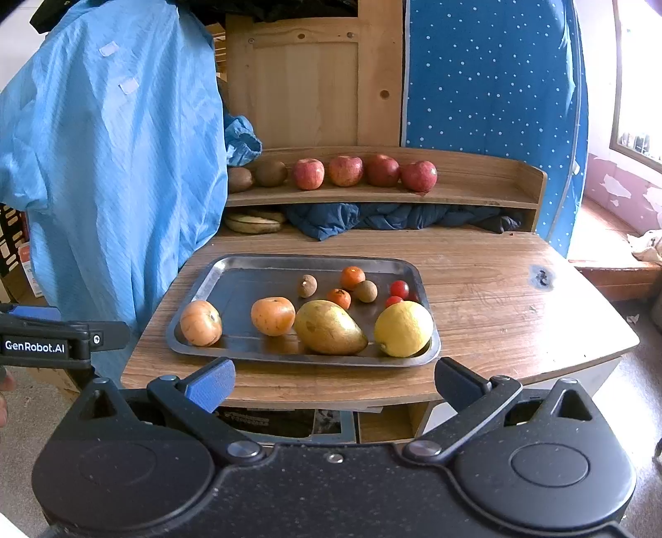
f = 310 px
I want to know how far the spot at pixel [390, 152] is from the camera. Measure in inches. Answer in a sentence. The z-distance from the camera to the spot at pixel [390, 152] is 22.9in.
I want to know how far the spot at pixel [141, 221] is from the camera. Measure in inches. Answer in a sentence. The z-distance from the camera to the spot at pixel [141, 221] is 14.6in.
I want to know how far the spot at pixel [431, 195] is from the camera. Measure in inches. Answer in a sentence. The z-distance from the camera to the spot at pixel [431, 195] is 21.1in.
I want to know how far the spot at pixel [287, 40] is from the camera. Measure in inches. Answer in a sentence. The z-distance from the camera to the spot at pixel [287, 40] is 17.8in.
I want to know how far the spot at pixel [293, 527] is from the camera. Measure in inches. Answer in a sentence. The z-distance from the camera to the spot at pixel [293, 527] is 1.4in.
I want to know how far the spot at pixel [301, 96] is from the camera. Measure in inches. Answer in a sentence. The z-distance from the camera to the spot at pixel [301, 96] is 20.7in.
